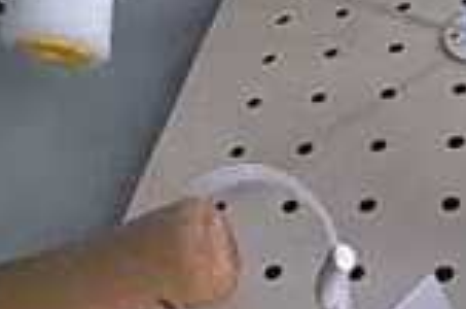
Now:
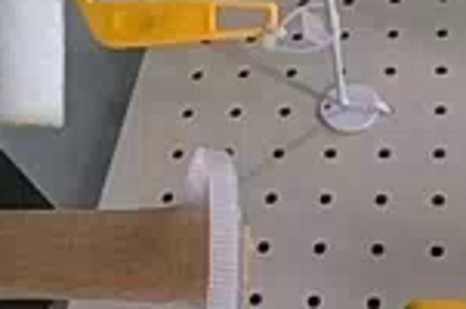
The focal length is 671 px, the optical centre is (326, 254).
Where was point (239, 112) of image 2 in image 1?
[335, 53]
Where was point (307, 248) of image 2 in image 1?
[431, 205]
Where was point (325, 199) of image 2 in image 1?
[455, 142]
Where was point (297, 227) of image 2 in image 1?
[417, 177]
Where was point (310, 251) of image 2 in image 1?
[436, 208]
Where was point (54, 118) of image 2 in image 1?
[98, 48]
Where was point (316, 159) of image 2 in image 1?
[441, 96]
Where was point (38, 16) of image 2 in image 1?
out of view
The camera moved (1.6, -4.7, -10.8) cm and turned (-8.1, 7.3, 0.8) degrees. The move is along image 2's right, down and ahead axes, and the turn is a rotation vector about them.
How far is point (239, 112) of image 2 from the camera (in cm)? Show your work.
In image 1: (335, 53)
Lens distortion: small
With the camera's turn undone = (335, 53) rotated by (8.1, -7.3, -0.8) degrees = (243, -57)
Shift in y = -57 − 112 = -169 px
Pixels from centre = -57 − 254 = -311 px
Depth = (focal length × move down − pixels from centre × move ahead) ÷ shift = (671 × (-4.7) − (-311) × (-10.8)) ÷ (-169) = (-3153.7 − 3358.8) ÷ (-169) = -6512.5 ÷ (-169) = 38.5 cm
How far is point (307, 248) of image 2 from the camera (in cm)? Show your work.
In image 1: (431, 205)
Lens distortion: small
With the camera's turn undone = (431, 205) rotated by (8.1, -7.3, -0.8) degrees = (344, 108)
Shift in y = 108 − 248 = -140 px
Pixels from centre = 108 − 254 = -146 px
Depth = (focal length × move down − pixels from centre × move ahead) ÷ shift = (671 × (-4.7) − (-146) × (-10.8)) ÷ (-140) = (-3153.7 − 1576.8) ÷ (-140) = -4730.5 ÷ (-140) = 33.8 cm
